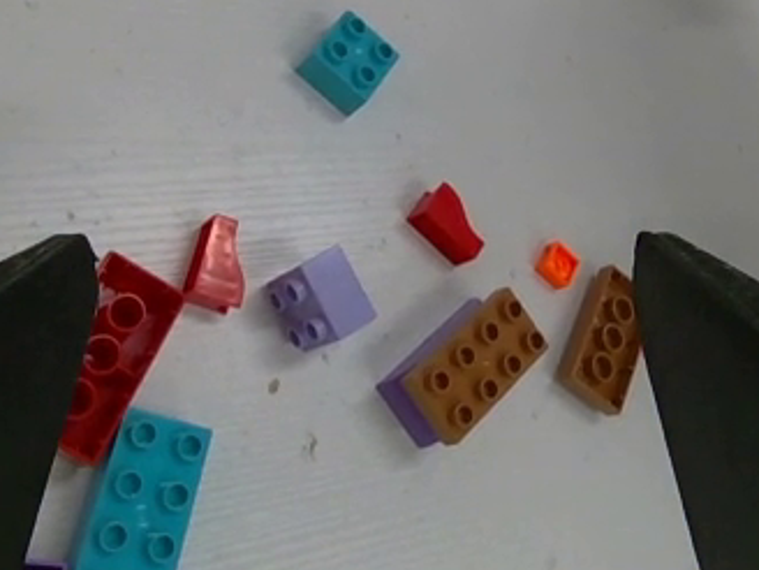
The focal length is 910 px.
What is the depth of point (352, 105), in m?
0.40
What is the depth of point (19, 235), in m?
0.32
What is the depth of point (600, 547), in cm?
39.6
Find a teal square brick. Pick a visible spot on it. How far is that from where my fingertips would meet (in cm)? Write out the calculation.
Where the fingertips would meet: at (357, 253), depth ≈ 14.9 cm
Teal square brick: at (345, 66), depth ≈ 38.9 cm
Forward = object depth − fingertip depth = 38.9 − 14.9 = 24.0 cm
Right of the fingertips ≈ -1.4 cm
Down from the fingertips ≈ -5.4 cm
Straight-line distance = √(forward² + right² + down²) = √(24.0² + (-1.4)² + (-5.4)²) = 24.6 cm
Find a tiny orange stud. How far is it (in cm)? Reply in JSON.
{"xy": [554, 262], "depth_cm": 43.1}
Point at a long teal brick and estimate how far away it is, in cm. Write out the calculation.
Position in the image: (137, 515)
Edges: (88, 508), (186, 534)
Apparent size = √((186 − 88)² + (534 − 508)²) = 101 px
True size ≈ 3.3 cm
Depth = focal length × true size ÷ apparent size = 910 × 3.3 ÷ 101 = 29.7 cm
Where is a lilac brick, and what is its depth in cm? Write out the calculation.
Position in the image: (320, 297)
Edges: (300, 265), (339, 339)
Apparent size = √((339 − 300)² + (339 − 265)²) = 84 px
True size ≈ 3.1 cm
Depth = focal length × true size ÷ apparent size = 910 × 3.1 ÷ 84 = 33.6 cm
